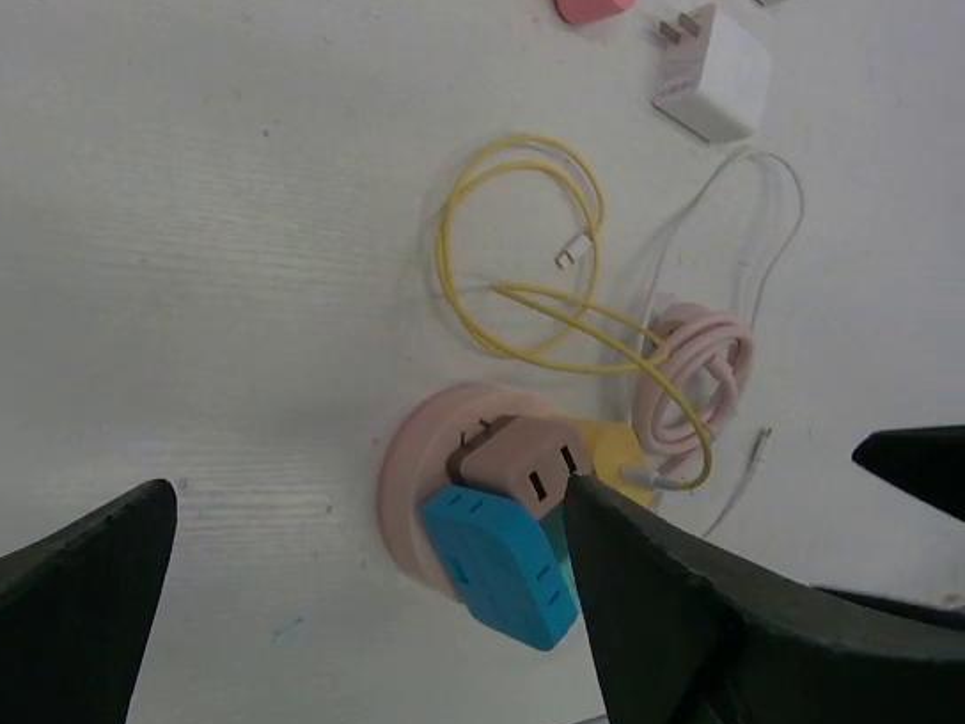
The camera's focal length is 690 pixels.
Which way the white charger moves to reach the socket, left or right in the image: left.
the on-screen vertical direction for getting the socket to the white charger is up
